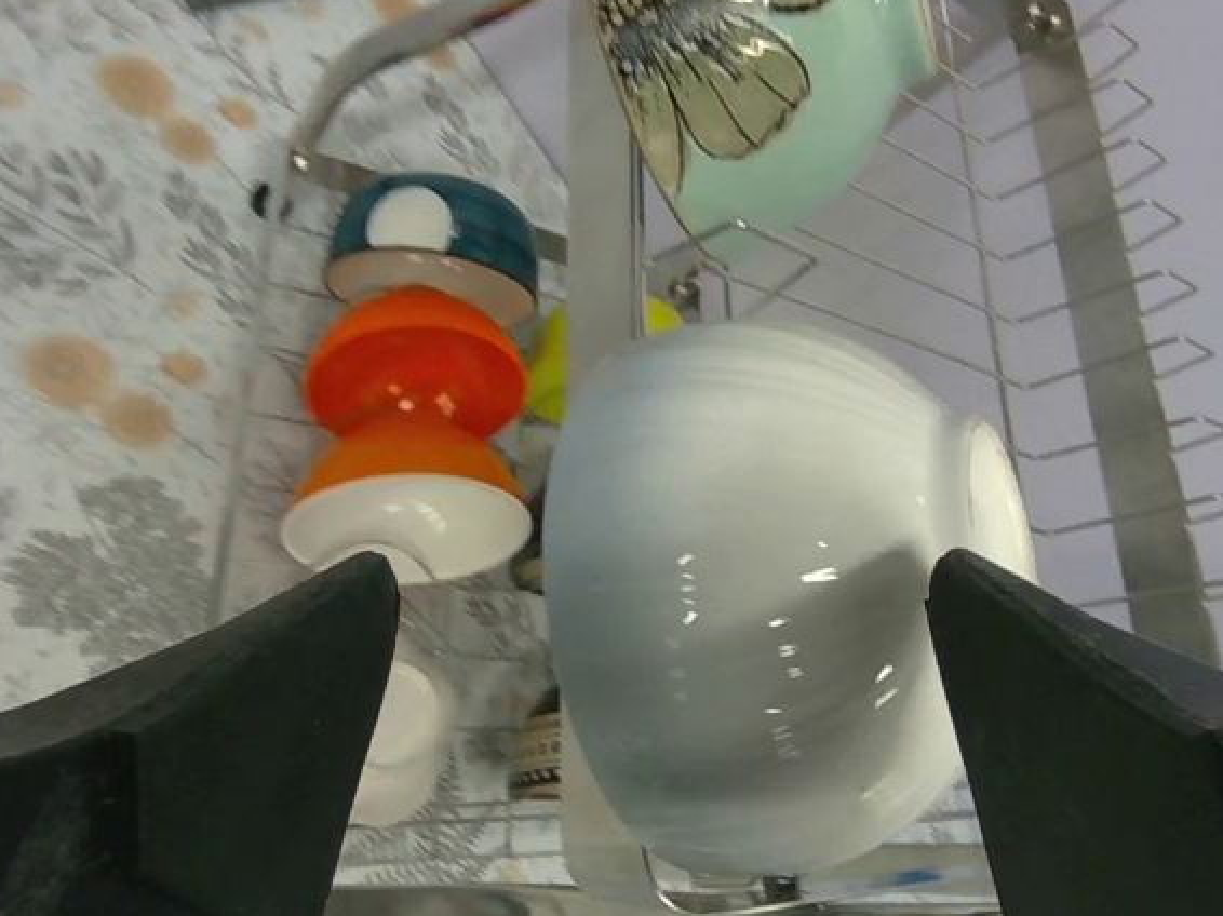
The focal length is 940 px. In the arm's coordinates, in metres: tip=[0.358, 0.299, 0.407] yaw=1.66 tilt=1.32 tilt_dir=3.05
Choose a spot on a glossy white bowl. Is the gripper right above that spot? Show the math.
Glossy white bowl: pixel (781, 549)
Where the gripper would land: (644, 572)
Error right in the image ≈ 0.017 m
Error up in the image ≈ 0.003 m
Image right, in the arm's axes = (cos(yaw), sin(yaw)) = (cos(1.66), sin(1.66)) = (-0.089, 0.996)
Image up, in the arm's axes = (-sin(yaw), cos(yaw)) = (-0.996, -0.089)
Move = error right × image right + error up × image up = 0.017 × (-0.089, 0.996) + 0.003 × (-0.996, -0.089) = (-0.005, 0.017) m
Target = tip + move = (0.358, 0.299) + (-0.005, 0.017) = (0.353, 0.316) m
Length of the move = √((-0.005)² + 0.017²) = 0.018 m
Lined up (within 0.02 m)? 0.018 < 0.02, so yes
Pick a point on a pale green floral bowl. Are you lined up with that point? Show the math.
Pale green floral bowl: pixel (757, 52)
Where the gripper would land: (644, 572)
Error right in the image ≈ 0.020 m
Error up in the image ≈ 0.114 m
Image right, in the arm's axes = (cos(yaw), sin(yaw)) = (cos(1.66), sin(1.66)) = (-0.089, 0.996)
Image up, in the arm's axes = (-sin(yaw), cos(yaw)) = (-0.996, -0.089)
Move = error right × image right + error up × image up = 0.020 × (-0.089, 0.996) + 0.114 × (-0.996, -0.089) = (-0.115, 0.010) m
Target = tip + move = (0.358, 0.299) + (-0.115, 0.010) = (0.243, 0.309) m
Length of the move = √((-0.115)² + 0.010²) = 0.115 m
Lined up (within 0.02 m)? 0.115 ≥ 0.02, so no
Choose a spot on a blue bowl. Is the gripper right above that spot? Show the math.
Blue bowl: pixel (413, 225)
Where the gripper would land: (644, 572)
Error right in the image ≈ 0.037 m (as if seen from straight overhead; perspective puts the point's pixel left of the landing spot)
Error up in the image ≈ 0.237 m
Image right, in the arm's axes = (cos(yaw), sin(yaw)) = (cos(1.66), sin(1.66)) = (-0.089, 0.996)
Image up, in the arm's axes = (-sin(yaw), cos(yaw)) = (-0.996, -0.089)
Move = error right × image right + error up × image up = 0.037 × (-0.089, 0.996) + 0.237 × (-0.996, -0.089) = (-0.239, 0.016) m
Target = tip + move = (0.358, 0.299) + (-0.239, 0.016) = (0.119, 0.315) m
Length of the move = √((-0.239)² + 0.016²) = 0.240 m
Lined up (within 0.02 m)? 0.240 ≥ 0.02, so no
